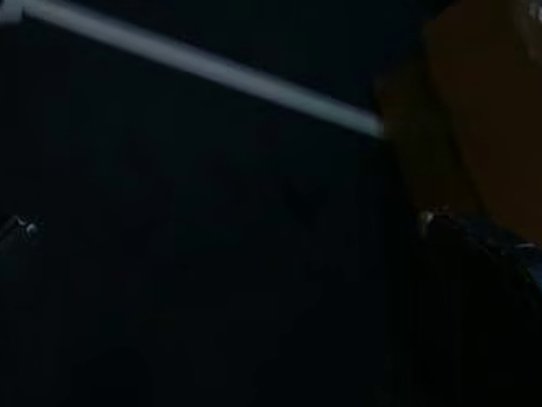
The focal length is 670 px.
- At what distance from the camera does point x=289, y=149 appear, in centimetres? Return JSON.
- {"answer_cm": 100.5}
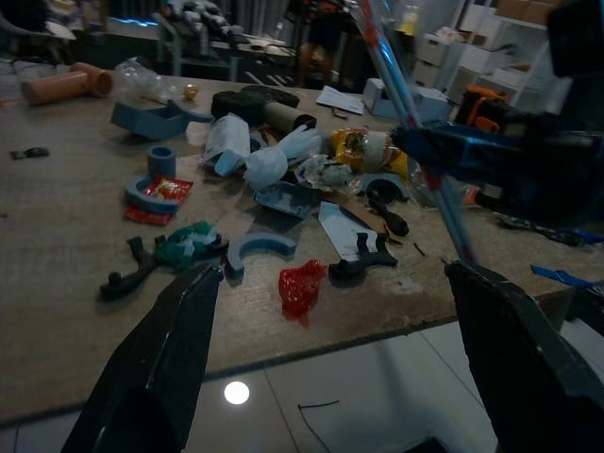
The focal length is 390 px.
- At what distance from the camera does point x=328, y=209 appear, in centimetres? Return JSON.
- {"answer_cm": 42.0}
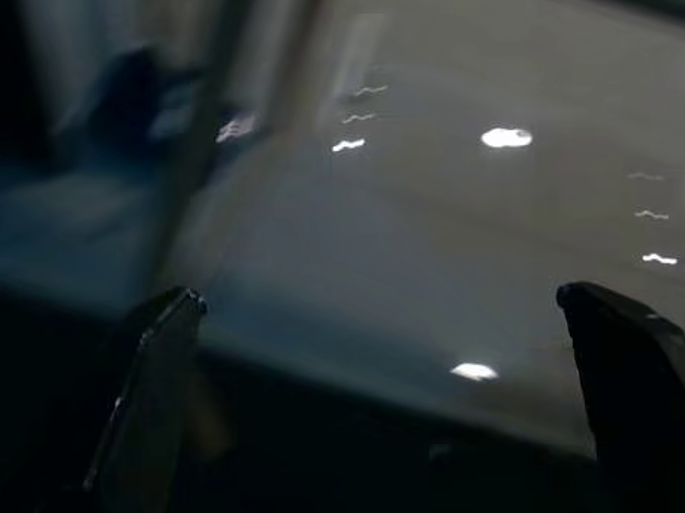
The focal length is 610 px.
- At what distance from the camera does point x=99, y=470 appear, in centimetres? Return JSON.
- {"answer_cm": 6.8}
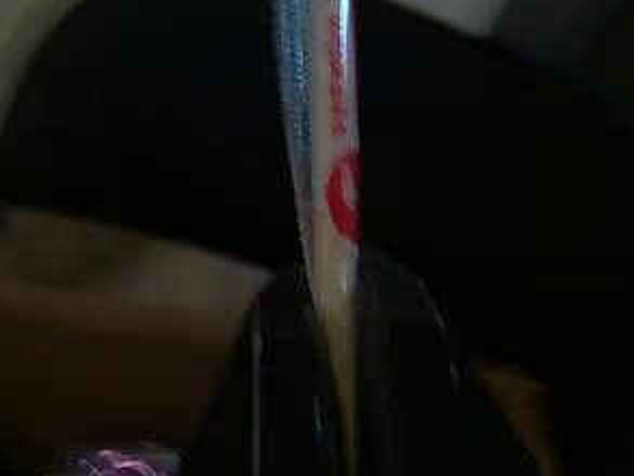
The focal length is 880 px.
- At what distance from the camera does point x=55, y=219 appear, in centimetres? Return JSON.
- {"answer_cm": 49.8}
